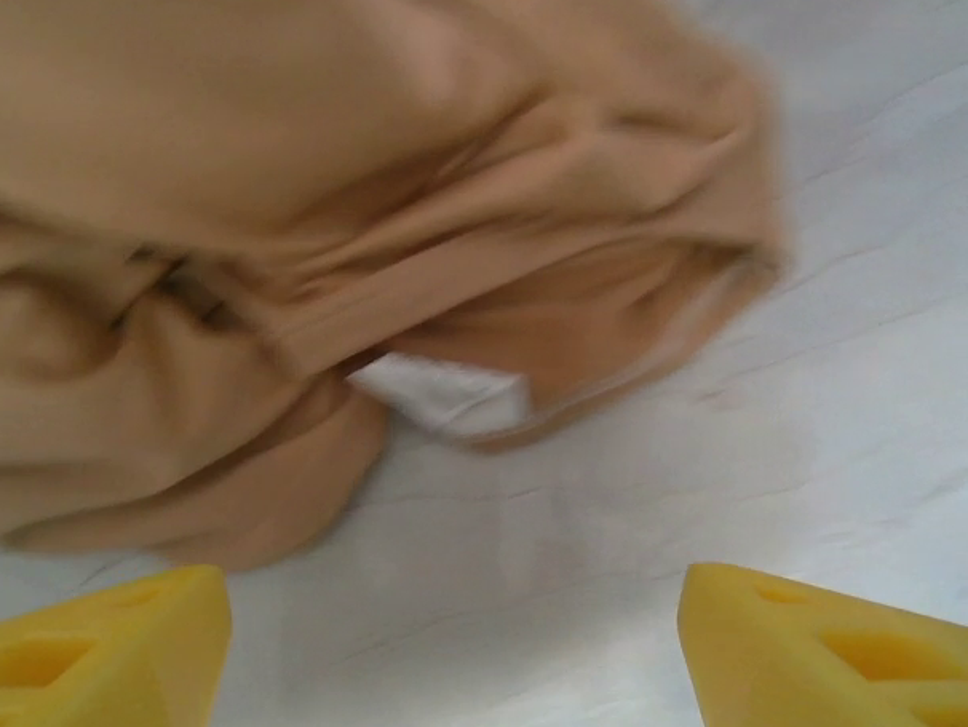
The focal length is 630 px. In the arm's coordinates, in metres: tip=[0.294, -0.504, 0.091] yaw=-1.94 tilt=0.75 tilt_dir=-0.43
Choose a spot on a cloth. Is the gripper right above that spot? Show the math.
Cloth: pixel (267, 216)
Where the gripper would land: (438, 580)
Offset right in the image ≈ -0.034 m
Offset up in the image ≈ 0.067 m
Image right, in the arm's axes = (cos(yaw), sin(yaw)) = (cos(-1.94), sin(-1.94)) = (-0.361, -0.933)
Image up, in the arm's axes = (-sin(yaw), cos(yaw)) = (0.933, -0.361)
Move = offset right × image right + offset up × image up = -0.034 × (-0.361, -0.933) + 0.067 × (0.933, -0.361) = (0.075, 0.008) m
Target = tip + move = (0.294, -0.504) + (0.075, 0.008) = (0.369, -0.496) m
Length of the move = √(0.075² + 0.008²) = 0.075 m
Lined up (within 0.02 m)? 0.075 ≥ 0.02, so no
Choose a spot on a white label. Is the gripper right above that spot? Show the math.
White label: pixel (443, 395)
Where the gripper would land: (438, 580)
Offset right in the image ≈ 0.000 m
Offset up in the image ≈ 0.041 m
Image right, in the arm's axes = (cos(yaw), sin(yaw)) = (cos(-1.94), sin(-1.94)) = (-0.361, -0.933)
Image up, in the arm's axes = (-sin(yaw), cos(yaw)) = (0.933, -0.361)
Move = offset right × image right + offset up × image up = 0.000 × (-0.361, -0.933) + 0.041 × (0.933, -0.361) = (0.038, -0.015) m
Target = tip + move = (0.294, -0.504) + (0.038, -0.015) = (0.332, -0.519) m
Length of the move = √(0.038² + (-0.015)²) = 0.041 m
Lined up (within 0.02 m)? 0.041 ≥ 0.02, so no
